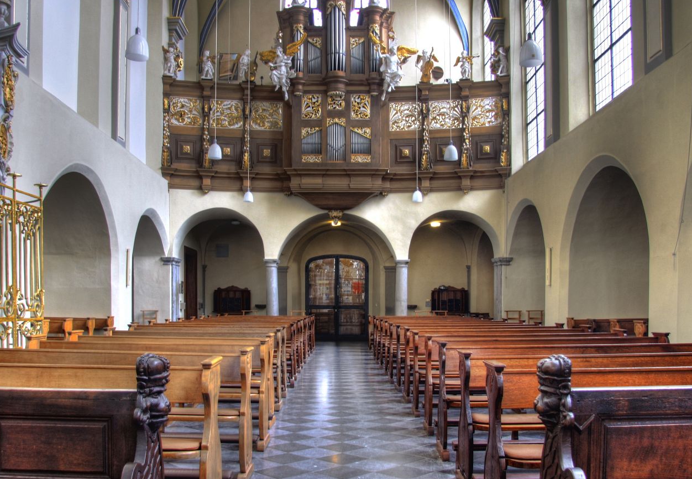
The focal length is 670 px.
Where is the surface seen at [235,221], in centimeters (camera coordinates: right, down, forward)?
(-362, -59, 2192)

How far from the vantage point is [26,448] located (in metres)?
3.34

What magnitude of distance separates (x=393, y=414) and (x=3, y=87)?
6.37 metres

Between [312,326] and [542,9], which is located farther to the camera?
[312,326]

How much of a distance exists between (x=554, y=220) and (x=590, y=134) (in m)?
2.51

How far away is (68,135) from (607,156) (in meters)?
8.69

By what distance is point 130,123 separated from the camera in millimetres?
15133

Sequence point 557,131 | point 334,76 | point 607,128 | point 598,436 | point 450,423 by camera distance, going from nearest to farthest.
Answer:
point 598,436
point 450,423
point 607,128
point 557,131
point 334,76

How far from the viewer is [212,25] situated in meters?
20.4

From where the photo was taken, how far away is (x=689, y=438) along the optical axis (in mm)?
3245

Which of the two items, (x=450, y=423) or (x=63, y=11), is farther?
(x=63, y=11)

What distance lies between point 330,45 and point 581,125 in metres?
8.11

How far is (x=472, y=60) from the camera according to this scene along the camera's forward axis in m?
19.3

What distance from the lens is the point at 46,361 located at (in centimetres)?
589

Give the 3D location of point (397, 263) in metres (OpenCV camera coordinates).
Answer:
(1.43, 0.67, 18.82)

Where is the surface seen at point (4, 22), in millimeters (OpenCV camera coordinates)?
(-4230, -2684, 8181)

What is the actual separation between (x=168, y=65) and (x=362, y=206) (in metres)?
6.43

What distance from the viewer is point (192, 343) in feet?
22.8

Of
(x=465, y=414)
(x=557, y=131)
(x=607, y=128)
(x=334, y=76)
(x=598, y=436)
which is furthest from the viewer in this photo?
(x=334, y=76)

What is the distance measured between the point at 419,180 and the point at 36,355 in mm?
13532

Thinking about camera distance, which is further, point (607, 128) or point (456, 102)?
point (456, 102)

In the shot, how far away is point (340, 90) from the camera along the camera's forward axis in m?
17.9

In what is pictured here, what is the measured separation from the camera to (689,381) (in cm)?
449
